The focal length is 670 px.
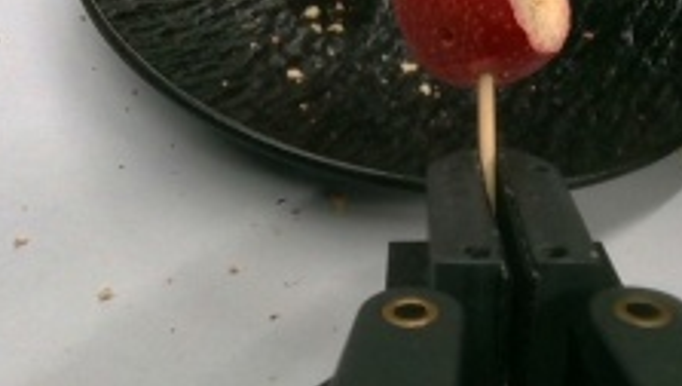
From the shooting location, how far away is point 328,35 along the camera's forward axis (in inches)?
7.57

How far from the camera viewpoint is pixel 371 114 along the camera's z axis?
169mm

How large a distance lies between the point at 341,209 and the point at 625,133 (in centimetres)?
7.7

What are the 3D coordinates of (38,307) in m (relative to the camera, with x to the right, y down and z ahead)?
(-0.063, 0.024, 0.148)

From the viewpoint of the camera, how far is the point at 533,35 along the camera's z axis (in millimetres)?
84

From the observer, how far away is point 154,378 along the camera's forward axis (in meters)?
0.14

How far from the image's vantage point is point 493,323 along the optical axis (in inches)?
2.99

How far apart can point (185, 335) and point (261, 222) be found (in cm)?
3.3

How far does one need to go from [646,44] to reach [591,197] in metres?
0.06

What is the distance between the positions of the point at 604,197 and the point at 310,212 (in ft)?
0.27

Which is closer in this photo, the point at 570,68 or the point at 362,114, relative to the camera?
the point at 362,114

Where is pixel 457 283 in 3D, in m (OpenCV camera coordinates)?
(0.014, 0.010, 0.076)

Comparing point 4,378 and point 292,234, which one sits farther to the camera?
point 292,234

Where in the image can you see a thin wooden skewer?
(481, 114)

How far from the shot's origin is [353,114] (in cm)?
16.8

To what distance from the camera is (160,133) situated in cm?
17.9

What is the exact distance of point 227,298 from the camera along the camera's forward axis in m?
0.15

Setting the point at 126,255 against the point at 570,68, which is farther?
the point at 570,68
